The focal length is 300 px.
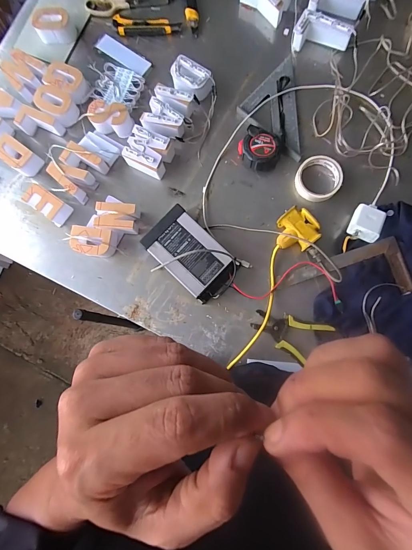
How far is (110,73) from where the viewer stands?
2.274 feet

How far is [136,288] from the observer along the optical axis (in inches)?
25.29

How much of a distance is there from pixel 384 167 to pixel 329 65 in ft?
0.88

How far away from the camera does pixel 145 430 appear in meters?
0.11

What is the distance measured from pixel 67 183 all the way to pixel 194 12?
502 millimetres

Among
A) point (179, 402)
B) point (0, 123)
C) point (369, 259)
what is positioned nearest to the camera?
point (179, 402)

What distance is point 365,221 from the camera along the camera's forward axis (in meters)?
0.58

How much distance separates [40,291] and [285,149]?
1275 millimetres

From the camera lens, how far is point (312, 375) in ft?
0.42

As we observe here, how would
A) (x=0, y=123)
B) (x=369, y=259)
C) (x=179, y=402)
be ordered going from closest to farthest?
(x=179, y=402), (x=369, y=259), (x=0, y=123)

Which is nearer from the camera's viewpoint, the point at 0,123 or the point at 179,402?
the point at 179,402

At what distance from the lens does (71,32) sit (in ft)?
2.35

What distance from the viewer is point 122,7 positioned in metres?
0.73

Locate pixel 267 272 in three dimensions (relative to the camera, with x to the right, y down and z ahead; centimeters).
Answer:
(12.4, -0.5, 62.2)

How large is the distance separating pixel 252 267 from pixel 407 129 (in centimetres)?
44.7

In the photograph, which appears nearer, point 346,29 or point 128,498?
point 128,498

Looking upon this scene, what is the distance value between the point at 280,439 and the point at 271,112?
0.69 meters

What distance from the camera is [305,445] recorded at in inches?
4.44

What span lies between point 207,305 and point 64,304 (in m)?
1.07

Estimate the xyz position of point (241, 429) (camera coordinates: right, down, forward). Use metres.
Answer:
(0.014, 0.062, 0.122)

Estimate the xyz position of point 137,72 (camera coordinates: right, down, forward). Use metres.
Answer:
(-0.154, -0.458, 0.690)

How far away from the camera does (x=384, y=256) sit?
1.945 ft

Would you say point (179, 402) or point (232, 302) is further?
point (232, 302)
